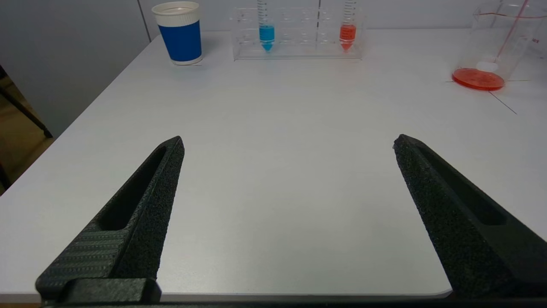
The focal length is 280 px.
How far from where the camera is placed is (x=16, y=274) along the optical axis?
22.3 cm

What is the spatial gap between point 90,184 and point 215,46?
1.304 ft

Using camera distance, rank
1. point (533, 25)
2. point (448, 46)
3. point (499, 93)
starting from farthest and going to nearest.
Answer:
point (448, 46), point (499, 93), point (533, 25)

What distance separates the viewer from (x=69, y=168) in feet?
1.027

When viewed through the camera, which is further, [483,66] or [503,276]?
[483,66]

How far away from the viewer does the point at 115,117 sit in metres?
0.387

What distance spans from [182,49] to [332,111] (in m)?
0.295

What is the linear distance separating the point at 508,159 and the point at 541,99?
0.593 feet

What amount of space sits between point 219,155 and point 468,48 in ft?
1.327

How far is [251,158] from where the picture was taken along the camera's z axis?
0.314 m

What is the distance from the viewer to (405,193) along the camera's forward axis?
271mm

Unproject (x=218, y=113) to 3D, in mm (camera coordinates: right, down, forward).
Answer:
(-73, -54, 386)

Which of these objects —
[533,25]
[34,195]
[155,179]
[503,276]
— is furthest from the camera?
[533,25]

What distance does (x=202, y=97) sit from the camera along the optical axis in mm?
421

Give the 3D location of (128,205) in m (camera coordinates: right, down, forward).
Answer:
(-0.044, 0.017, 0.085)

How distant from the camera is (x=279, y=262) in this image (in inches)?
8.75

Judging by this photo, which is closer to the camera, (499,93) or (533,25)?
(533,25)

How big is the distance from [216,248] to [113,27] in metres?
0.675

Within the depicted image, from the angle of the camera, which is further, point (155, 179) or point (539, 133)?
point (539, 133)

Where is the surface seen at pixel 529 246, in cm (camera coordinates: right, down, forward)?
(6.4, 2.3, 6.8)

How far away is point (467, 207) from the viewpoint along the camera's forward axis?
0.270ft

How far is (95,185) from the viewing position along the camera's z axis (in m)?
0.292

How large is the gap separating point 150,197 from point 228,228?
0.564 feet
